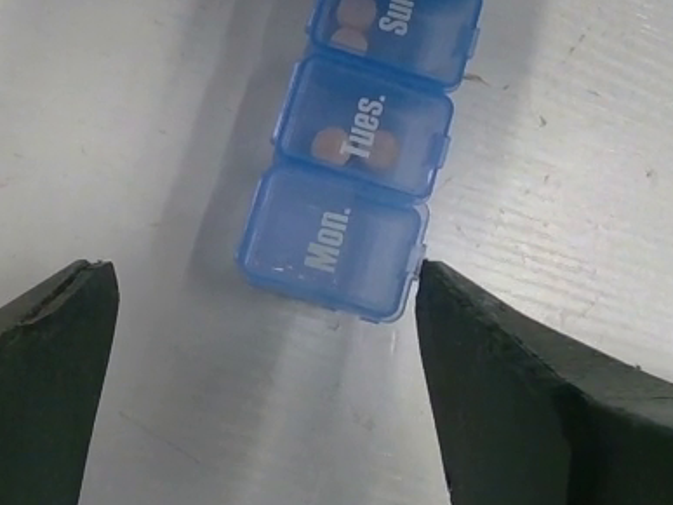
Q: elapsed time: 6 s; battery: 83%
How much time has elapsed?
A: 6 seconds have elapsed.
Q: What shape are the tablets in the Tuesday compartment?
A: They look round.
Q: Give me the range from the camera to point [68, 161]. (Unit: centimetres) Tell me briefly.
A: The photo places point [68, 161] at a depth of 16.8 cm.
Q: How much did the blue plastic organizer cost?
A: I can't tell its price from the photo.
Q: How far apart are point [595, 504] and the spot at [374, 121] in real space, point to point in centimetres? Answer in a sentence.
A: The straight-line distance between point [595, 504] and the spot at [374, 121] is 10.5 cm.
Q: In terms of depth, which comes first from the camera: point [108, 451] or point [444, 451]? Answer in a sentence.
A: Measured from the camera, the closer of point [108, 451] and point [444, 451] is point [444, 451].
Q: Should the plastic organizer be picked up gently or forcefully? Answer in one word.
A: Gently
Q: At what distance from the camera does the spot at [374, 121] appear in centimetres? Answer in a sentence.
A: The distance from the camera to the spot at [374, 121] is 16.0 cm.
